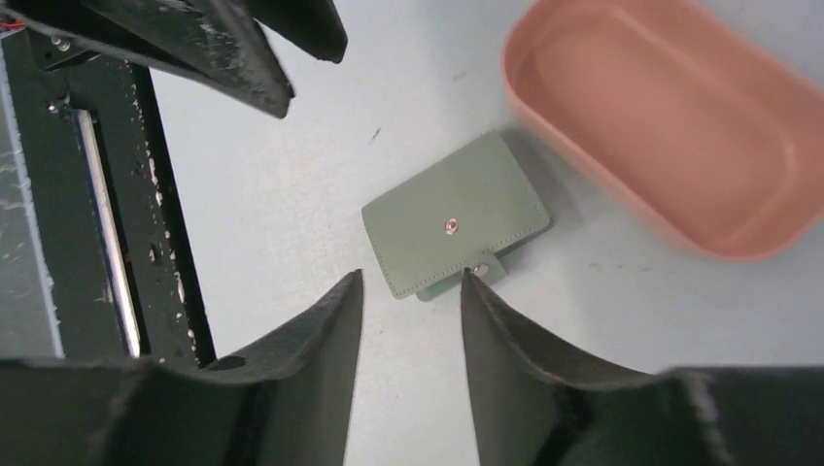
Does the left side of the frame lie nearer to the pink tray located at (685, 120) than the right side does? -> No.
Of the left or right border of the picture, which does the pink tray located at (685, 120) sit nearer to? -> Right.
